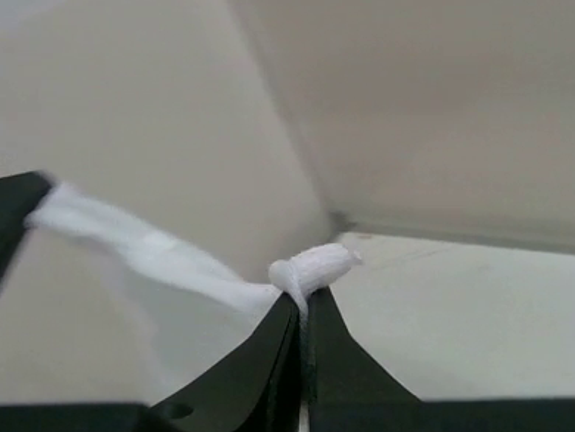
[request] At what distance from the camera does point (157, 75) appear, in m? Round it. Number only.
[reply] 0.86
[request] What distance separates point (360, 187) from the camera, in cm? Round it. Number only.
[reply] 101
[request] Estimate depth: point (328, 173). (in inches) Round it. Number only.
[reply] 41
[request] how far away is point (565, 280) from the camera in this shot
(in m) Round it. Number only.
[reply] 0.74
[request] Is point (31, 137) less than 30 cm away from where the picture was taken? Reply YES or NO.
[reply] NO
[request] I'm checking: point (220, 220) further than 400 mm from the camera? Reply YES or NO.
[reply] YES
